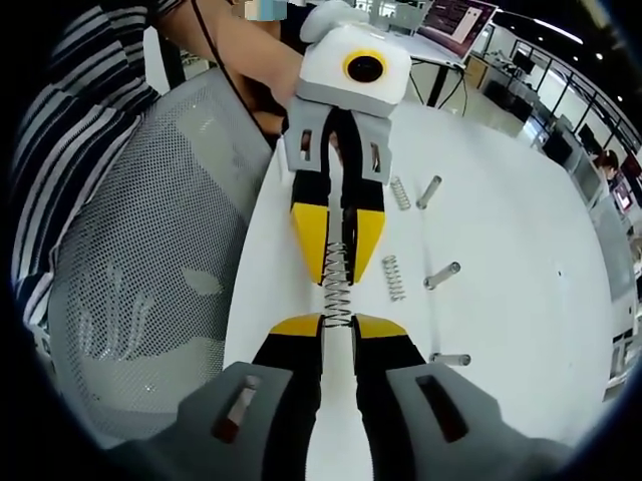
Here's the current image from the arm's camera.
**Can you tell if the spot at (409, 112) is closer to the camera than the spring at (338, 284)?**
No.

